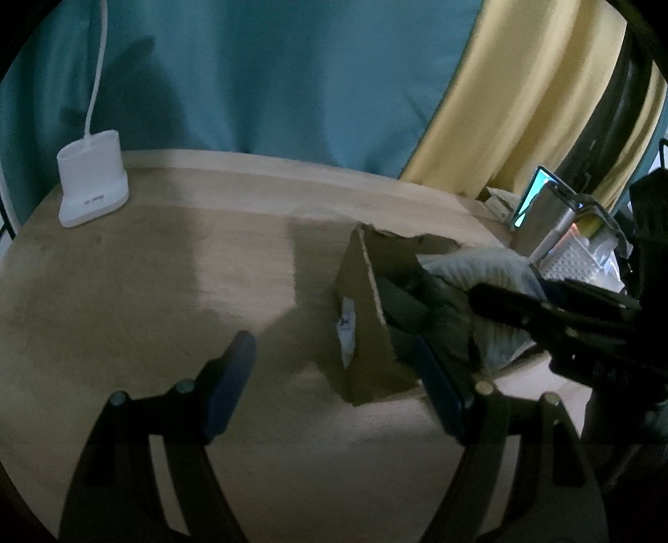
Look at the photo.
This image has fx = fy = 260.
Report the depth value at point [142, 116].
0.259 m
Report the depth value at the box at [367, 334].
0.150 m
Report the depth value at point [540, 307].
0.097 m
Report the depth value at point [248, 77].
0.268 m
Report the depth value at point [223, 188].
0.295 m
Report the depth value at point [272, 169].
0.359 m
